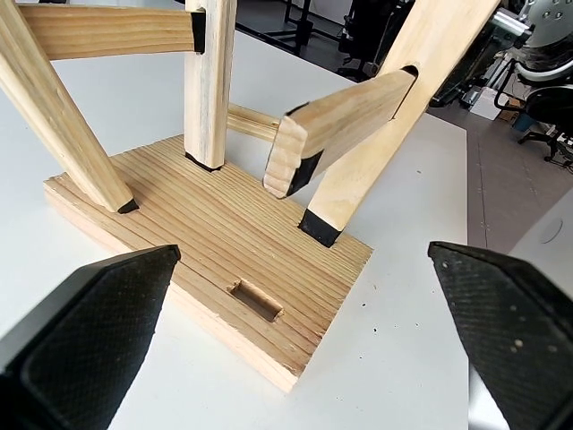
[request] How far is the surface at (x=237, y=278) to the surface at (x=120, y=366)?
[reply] 127 mm.
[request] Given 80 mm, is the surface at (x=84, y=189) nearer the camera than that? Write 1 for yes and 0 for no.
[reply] 0
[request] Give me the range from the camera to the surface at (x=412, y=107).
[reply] 172 mm.
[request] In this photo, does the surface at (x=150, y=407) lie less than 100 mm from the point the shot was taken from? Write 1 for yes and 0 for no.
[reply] 0
